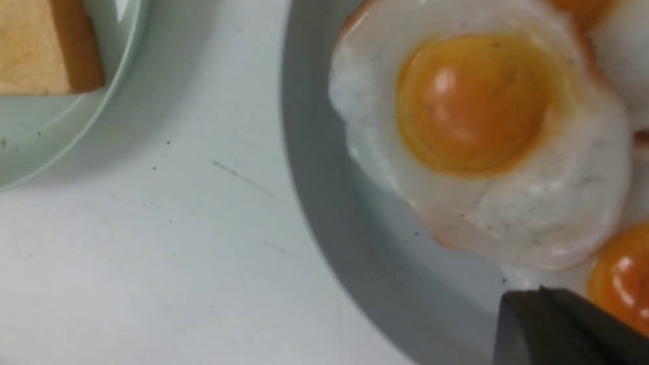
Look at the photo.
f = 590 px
Need depth of point column 403, row 182 from the camera. In centimeters, please. -> 18.1 centimeters
Need depth of point column 14, row 360 from the camera. In centimeters, please. -> 24.3 centimeters
Need depth of point column 542, row 183 from the camera. In centimeters, please. -> 16.6 centimeters
Need depth of point column 136, row 21 from the camera. In centimeters, please. -> 18.3 centimeters
Need depth of point column 623, row 172 from the camera. In centimeters, please. -> 16.2 centimeters
